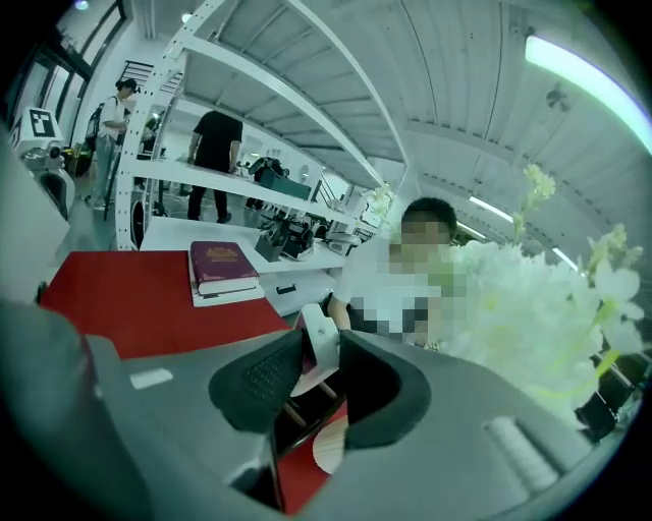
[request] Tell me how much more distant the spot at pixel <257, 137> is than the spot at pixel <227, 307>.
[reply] 3.32m
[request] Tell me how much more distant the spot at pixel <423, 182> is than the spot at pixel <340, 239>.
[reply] 1.78m
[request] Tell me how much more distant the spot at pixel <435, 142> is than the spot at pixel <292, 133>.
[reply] 1.05m
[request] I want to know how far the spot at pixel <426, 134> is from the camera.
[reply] 1.73m
